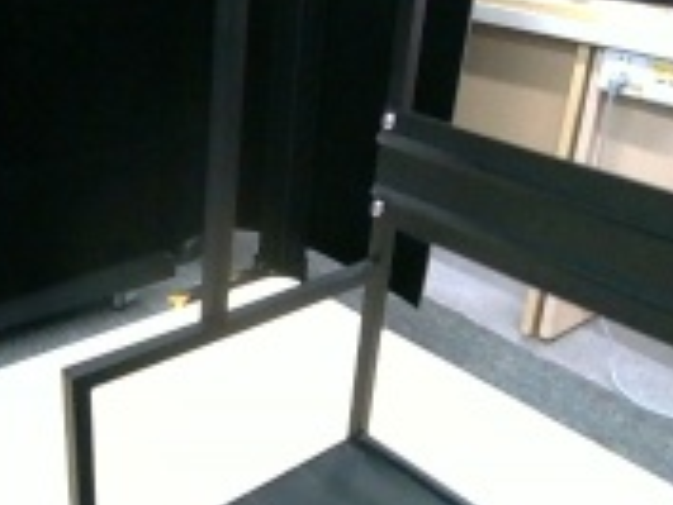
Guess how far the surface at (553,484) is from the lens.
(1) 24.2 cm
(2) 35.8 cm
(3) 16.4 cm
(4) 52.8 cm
(4) 52.8 cm
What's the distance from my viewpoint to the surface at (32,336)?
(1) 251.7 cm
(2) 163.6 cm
(2) 163.6 cm
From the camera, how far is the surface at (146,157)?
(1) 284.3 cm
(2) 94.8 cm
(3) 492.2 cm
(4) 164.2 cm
(4) 164.2 cm
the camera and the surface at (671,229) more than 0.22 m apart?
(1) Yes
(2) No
(1) Yes
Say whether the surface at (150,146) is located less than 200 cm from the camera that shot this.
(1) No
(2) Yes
(2) Yes
